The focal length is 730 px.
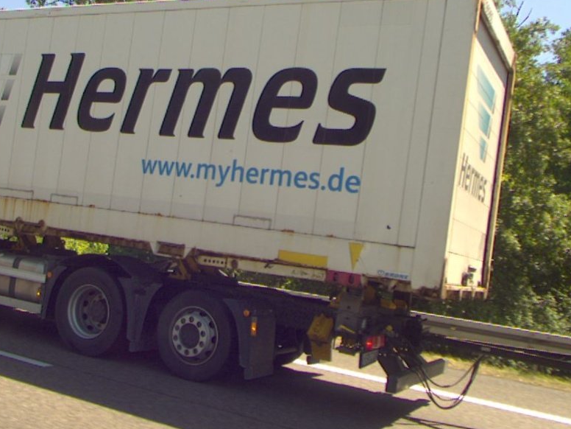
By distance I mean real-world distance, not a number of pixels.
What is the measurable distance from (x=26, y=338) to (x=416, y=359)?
455cm

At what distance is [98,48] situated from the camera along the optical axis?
819 centimetres

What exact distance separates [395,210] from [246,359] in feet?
6.62

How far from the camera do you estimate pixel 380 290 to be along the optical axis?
6753 millimetres

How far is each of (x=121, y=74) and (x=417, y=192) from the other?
3548 millimetres

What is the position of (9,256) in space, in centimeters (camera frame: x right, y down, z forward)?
(-344, 51, 870)

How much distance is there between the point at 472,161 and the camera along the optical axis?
21.4ft

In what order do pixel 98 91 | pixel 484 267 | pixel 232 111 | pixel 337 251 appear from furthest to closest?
1. pixel 98 91
2. pixel 232 111
3. pixel 337 251
4. pixel 484 267

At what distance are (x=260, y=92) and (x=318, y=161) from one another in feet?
3.04

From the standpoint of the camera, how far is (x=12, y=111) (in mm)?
8656

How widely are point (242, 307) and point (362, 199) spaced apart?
1912mm

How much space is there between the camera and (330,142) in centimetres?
700

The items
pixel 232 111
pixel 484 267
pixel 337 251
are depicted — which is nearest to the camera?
pixel 484 267

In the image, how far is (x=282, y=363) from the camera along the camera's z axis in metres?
7.16

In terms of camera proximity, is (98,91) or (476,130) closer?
(476,130)

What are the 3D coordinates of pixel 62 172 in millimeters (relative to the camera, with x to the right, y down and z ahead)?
(-2616, -485, 8267)

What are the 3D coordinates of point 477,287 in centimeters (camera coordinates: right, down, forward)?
(158, 59, 639)

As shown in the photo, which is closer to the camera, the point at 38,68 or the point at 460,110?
the point at 460,110

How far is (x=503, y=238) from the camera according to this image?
6.36 m

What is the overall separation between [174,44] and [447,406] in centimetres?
494

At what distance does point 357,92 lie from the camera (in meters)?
6.84

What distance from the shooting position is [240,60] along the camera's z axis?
7418mm

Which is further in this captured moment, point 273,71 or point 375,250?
point 273,71
